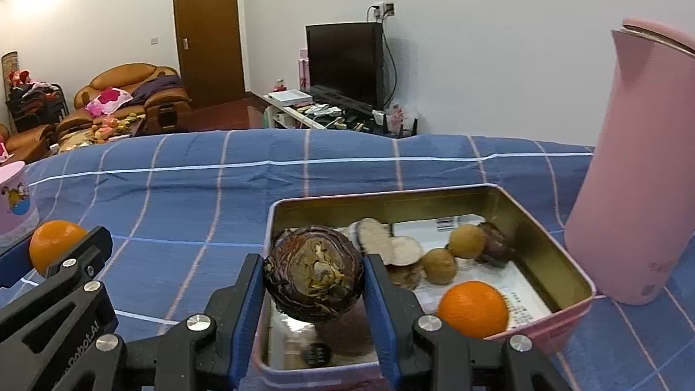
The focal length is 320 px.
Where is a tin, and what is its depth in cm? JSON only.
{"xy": [537, 234], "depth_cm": 18.8}
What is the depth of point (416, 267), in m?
0.200
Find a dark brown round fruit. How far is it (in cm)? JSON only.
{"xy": [314, 273], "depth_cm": 10.8}
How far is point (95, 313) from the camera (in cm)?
8.2
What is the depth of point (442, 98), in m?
1.301
